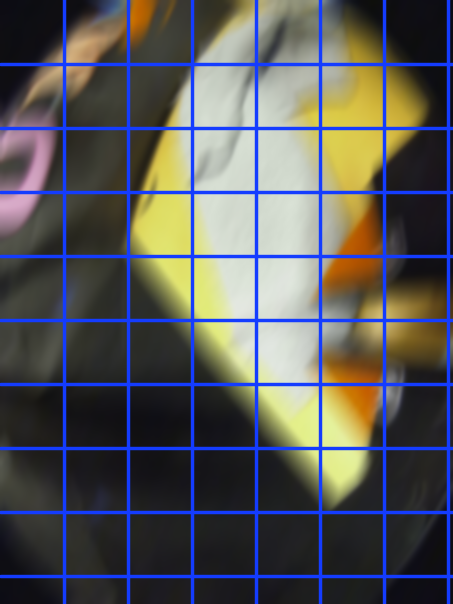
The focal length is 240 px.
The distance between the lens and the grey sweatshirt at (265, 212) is 0.18 m.
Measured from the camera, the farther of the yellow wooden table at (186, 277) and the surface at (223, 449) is the surface at (223, 449).
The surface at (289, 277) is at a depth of 0.16 m.
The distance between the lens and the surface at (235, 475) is 0.35 m.
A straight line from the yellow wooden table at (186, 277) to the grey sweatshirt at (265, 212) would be 0.15 m long.
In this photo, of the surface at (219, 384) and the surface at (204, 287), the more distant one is the surface at (219, 384).
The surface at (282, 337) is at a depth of 0.15 m.
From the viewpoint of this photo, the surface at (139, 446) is 0.36 m away.
